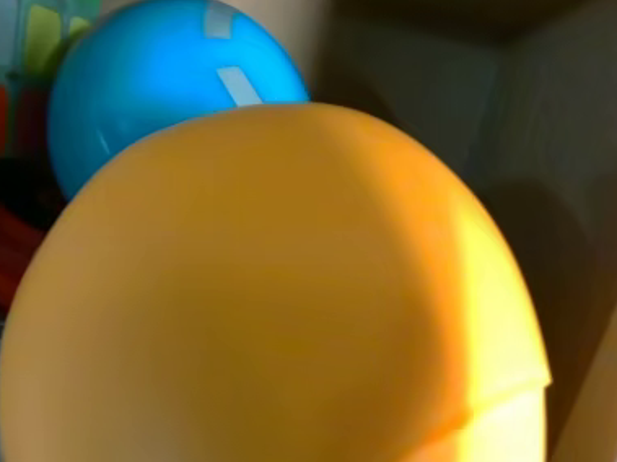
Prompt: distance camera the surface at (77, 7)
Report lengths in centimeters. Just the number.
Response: 12.9

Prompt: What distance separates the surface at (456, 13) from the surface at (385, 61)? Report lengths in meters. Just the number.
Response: 0.023

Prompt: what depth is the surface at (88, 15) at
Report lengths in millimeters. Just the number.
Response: 135

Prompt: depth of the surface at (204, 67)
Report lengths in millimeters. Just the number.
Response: 101

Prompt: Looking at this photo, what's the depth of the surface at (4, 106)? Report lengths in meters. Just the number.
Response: 0.111

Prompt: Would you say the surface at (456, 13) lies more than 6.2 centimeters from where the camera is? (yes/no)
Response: Yes.

